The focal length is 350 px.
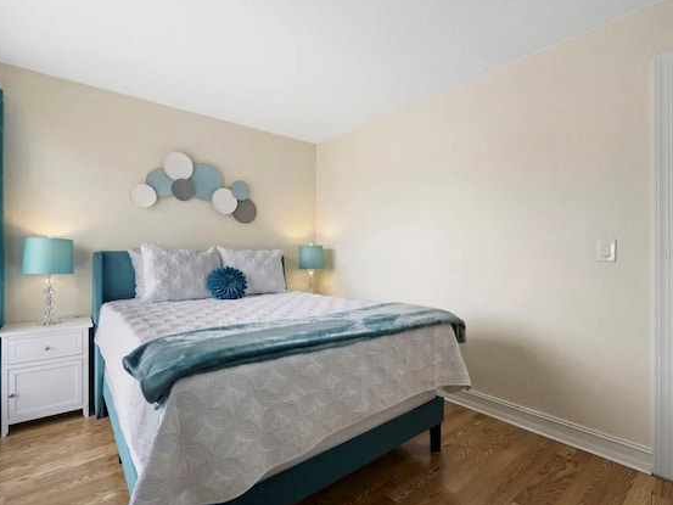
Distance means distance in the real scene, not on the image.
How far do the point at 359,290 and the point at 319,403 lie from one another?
2.26 metres

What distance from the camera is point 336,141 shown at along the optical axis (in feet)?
13.0

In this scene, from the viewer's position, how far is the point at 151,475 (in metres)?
1.00

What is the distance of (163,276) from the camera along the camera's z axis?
8.74ft

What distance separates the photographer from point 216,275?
2.86m

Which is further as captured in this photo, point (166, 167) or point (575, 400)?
point (166, 167)

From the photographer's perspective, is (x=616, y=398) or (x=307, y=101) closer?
(x=616, y=398)

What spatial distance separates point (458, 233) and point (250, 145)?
2317mm

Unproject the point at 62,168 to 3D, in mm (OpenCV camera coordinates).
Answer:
(-2120, -649, 2665)

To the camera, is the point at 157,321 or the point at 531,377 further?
the point at 531,377

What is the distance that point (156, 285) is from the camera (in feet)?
8.60

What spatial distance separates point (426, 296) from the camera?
3000mm

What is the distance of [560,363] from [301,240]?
2.78 metres

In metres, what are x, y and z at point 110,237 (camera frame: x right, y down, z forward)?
(-1.89, -0.12, 2.87)

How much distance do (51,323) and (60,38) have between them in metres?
1.88

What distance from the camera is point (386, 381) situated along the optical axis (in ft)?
5.49

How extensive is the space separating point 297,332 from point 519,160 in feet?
6.38

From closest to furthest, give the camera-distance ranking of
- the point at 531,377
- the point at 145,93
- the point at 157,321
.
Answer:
the point at 157,321 < the point at 531,377 < the point at 145,93

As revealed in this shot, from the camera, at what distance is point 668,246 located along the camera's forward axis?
1800mm

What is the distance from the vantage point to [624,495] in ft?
5.55

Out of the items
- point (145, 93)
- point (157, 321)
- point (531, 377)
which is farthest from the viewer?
point (145, 93)

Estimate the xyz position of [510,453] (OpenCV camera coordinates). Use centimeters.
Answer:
(102, 118, 205)

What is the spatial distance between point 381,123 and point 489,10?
154 cm
